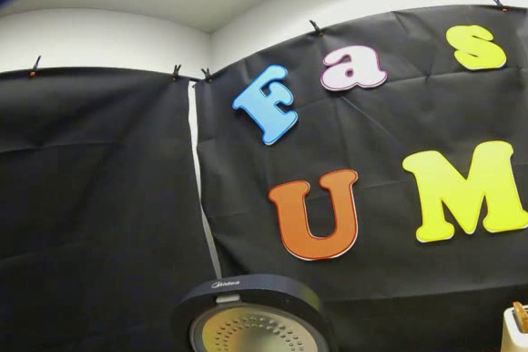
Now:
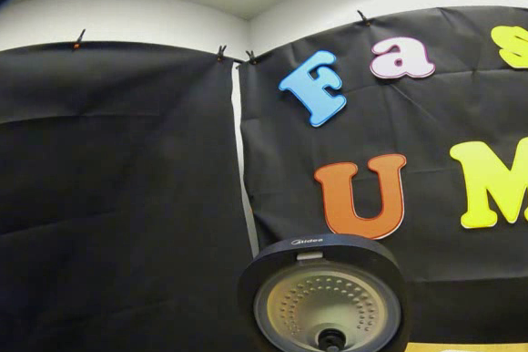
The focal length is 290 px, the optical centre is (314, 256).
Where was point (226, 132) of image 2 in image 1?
[183, 154]
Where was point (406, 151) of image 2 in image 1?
[358, 166]
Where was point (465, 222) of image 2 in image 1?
[421, 235]
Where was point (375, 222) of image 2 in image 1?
[330, 241]
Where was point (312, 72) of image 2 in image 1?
[264, 88]
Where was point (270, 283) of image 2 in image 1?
[200, 321]
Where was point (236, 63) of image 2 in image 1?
[192, 82]
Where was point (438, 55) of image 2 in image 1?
[390, 62]
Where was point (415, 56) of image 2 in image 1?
[367, 65]
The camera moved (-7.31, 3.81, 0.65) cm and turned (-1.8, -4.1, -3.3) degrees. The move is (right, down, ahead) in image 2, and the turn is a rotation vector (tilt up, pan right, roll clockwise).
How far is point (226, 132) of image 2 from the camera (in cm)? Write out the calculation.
In image 1: (183, 154)
Lens distortion: too large to triangulate
Depth ≈ 100.7 cm
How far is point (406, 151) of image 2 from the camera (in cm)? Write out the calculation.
In image 1: (358, 166)
Lens distortion: too large to triangulate
Depth ≈ 79.2 cm
